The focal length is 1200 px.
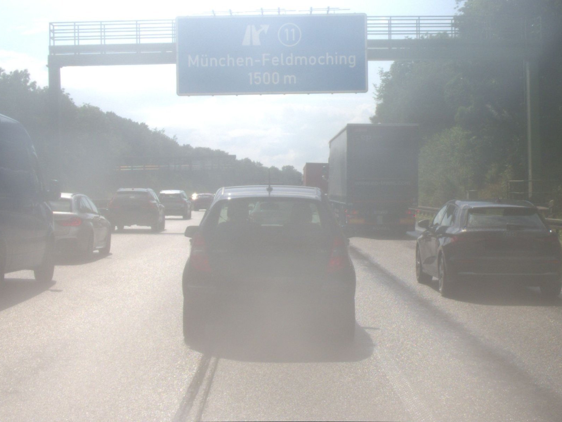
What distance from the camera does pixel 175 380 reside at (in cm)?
969

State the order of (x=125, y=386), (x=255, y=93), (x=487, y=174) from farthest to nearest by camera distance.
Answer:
1. (x=487, y=174)
2. (x=255, y=93)
3. (x=125, y=386)

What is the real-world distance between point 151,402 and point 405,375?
2271 mm

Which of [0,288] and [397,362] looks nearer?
[397,362]

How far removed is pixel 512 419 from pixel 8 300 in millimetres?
8636

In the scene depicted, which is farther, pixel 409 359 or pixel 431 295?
pixel 431 295

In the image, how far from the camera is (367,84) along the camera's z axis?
50284 mm

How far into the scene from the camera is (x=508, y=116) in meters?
75.8

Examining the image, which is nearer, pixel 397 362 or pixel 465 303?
pixel 397 362

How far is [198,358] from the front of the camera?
36.1ft

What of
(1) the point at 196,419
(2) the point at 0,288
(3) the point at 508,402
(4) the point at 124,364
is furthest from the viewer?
(2) the point at 0,288

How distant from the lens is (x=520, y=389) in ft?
30.6

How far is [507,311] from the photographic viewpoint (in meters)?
15.4

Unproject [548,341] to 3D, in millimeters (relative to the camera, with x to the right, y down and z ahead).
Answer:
(2692, 1309, 12112)

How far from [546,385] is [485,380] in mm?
539

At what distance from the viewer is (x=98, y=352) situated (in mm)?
11351

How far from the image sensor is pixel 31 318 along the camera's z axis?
14.2 meters

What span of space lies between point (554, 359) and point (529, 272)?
5525mm

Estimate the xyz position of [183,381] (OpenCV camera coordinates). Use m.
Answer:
(-0.77, 1.33, 9.53)

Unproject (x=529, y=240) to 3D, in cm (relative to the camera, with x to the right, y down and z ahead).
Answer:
(347, 40, 1675)

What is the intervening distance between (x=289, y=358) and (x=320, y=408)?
8.69 ft

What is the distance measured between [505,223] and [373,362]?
259 inches

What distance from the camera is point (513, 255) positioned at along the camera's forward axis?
16717mm
